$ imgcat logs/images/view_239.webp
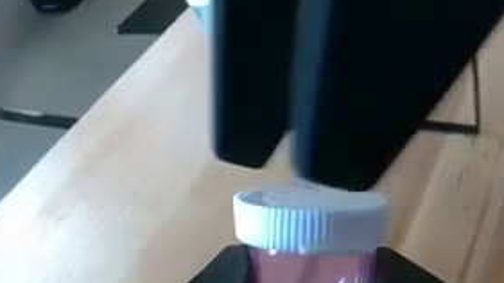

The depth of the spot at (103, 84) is 2585 mm.
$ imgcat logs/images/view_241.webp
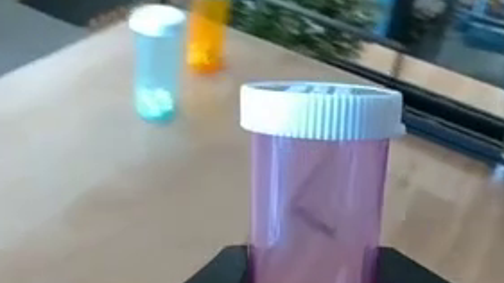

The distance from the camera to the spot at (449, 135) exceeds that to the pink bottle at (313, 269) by 548 mm.
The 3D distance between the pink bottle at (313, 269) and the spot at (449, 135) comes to 588 mm.
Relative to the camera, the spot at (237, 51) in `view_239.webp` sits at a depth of 101 mm.
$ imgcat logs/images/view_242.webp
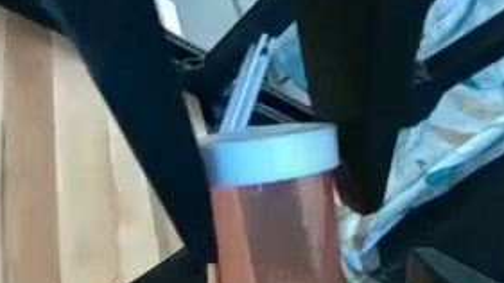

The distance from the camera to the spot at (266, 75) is 697 mm.
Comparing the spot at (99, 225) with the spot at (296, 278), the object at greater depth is the spot at (99, 225).
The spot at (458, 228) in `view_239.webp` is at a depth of 412 mm.
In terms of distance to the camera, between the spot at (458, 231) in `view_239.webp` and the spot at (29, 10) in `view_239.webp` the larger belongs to the spot at (29, 10) in `view_239.webp`.
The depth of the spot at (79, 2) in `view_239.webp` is 3369 mm.
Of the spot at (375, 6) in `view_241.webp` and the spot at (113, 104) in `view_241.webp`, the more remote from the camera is the spot at (375, 6) in `view_241.webp`.
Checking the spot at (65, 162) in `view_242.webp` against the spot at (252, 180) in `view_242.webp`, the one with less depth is the spot at (252, 180) in `view_242.webp`.
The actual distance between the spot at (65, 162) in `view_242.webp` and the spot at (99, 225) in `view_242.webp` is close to 61 mm.
